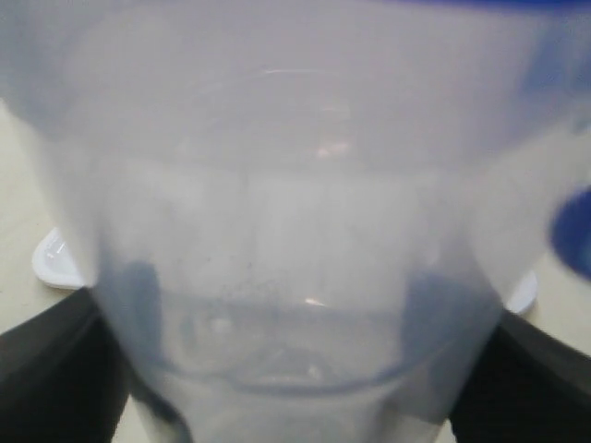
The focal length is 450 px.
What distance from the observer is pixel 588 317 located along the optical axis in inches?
7.98

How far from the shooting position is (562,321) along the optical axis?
0.202 metres

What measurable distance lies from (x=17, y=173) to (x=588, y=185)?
1.298ft

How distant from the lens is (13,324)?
0.727 ft

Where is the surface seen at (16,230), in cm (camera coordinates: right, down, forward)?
(-17.3, 1.8, 28.7)

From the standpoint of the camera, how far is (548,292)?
0.216m

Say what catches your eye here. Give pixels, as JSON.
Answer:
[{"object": "clear container", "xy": [295, 212]}]

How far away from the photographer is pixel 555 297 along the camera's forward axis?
0.698 feet

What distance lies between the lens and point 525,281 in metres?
0.219

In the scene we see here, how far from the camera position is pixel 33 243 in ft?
0.902

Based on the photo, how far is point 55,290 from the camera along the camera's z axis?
0.787 feet

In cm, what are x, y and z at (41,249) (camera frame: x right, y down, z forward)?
(-14.6, 2.8, 26.5)
